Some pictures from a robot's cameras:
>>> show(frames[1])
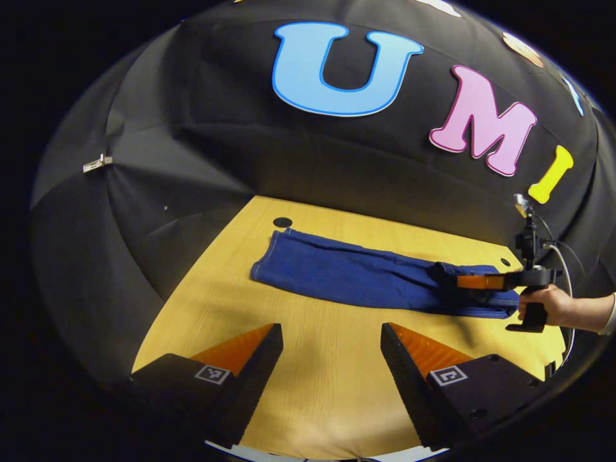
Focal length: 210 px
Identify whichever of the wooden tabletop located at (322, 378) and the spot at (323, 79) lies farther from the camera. the spot at (323, 79)
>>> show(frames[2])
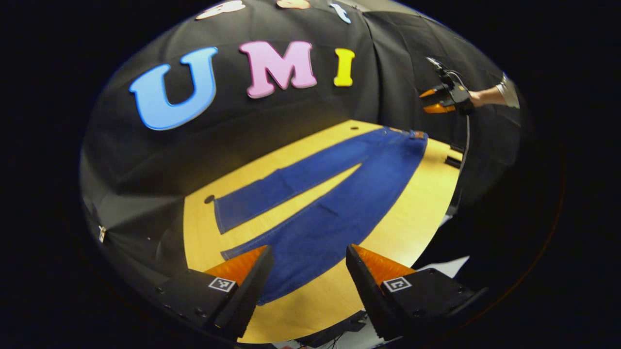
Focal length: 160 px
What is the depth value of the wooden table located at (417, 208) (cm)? roughly 33.9 cm
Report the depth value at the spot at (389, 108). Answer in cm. roughly 98.2 cm
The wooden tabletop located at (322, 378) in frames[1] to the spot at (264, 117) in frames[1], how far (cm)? roughly 61.4 cm
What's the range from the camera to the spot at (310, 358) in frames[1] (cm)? roughly 25.9 cm
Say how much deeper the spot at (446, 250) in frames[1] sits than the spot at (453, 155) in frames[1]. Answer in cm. roughly 13.8 cm
